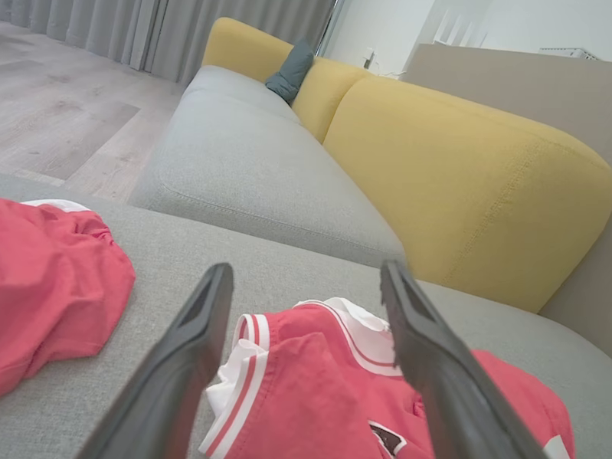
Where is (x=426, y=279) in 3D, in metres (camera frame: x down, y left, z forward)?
(0.108, -0.260, 0.808)

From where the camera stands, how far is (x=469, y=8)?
1791mm

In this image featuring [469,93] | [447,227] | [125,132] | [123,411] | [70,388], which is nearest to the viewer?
[123,411]

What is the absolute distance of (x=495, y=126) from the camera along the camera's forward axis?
2.556ft

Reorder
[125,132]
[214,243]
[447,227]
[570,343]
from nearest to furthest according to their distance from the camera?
[214,243], [570,343], [447,227], [125,132]

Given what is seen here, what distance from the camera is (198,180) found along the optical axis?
659 millimetres

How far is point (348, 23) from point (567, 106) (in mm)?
2367

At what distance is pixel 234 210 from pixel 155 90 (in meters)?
2.661

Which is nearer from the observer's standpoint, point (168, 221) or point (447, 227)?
point (168, 221)

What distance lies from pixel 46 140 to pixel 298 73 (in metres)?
1.504

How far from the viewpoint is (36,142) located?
131.0cm

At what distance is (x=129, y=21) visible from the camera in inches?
125.24

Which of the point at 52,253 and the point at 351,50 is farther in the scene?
the point at 351,50

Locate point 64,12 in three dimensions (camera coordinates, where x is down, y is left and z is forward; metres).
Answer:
(-1.806, 2.005, 3.067)

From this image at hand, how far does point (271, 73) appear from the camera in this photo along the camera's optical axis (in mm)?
2711

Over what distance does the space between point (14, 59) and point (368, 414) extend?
2.774 metres

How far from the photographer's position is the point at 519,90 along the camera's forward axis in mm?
1147

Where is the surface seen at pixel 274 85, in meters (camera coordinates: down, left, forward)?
(-0.912, 0.199, 2.396)

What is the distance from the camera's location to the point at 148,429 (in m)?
0.059

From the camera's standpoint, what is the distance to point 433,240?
0.806 meters

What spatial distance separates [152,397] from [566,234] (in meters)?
0.871

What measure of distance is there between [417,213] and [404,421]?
71.2 centimetres

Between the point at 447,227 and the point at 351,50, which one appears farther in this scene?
the point at 351,50
